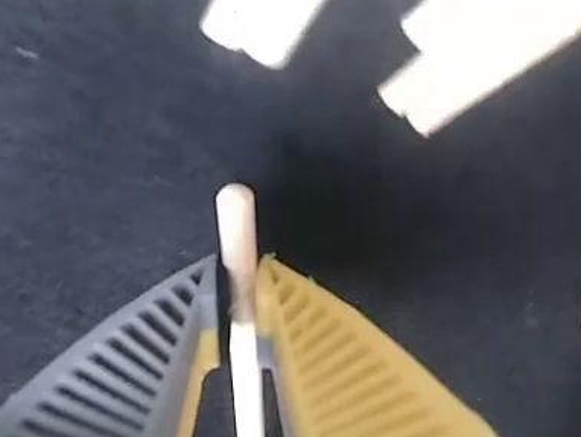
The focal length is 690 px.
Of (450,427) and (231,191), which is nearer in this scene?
(450,427)

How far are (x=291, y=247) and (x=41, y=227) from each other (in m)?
0.050

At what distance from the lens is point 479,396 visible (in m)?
0.166

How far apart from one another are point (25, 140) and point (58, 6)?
1.11 inches

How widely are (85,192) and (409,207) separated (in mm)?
62

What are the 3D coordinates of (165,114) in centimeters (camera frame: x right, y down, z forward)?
(-2.2, -1.8, 12.1)

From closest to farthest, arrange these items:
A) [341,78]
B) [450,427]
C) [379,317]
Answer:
1. [450,427]
2. [341,78]
3. [379,317]

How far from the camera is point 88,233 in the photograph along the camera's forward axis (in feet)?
0.455

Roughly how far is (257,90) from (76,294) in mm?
64

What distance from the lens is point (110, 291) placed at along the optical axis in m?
0.149

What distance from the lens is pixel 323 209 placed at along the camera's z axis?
0.437ft

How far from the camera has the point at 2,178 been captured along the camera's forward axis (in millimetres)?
131

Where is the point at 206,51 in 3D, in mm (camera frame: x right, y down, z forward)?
(-14, -28, 113)

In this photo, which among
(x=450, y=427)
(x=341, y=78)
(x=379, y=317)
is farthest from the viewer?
(x=379, y=317)

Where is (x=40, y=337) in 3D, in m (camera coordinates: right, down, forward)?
(-0.057, 0.027, 0.158)

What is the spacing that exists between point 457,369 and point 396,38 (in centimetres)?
8.3

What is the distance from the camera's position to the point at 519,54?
112 mm

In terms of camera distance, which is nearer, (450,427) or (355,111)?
(450,427)

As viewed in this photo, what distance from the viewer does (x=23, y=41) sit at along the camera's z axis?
113 millimetres

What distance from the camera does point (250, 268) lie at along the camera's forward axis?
0.128m

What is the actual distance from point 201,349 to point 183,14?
54 mm

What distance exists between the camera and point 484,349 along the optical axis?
157 millimetres

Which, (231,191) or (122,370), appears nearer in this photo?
(122,370)
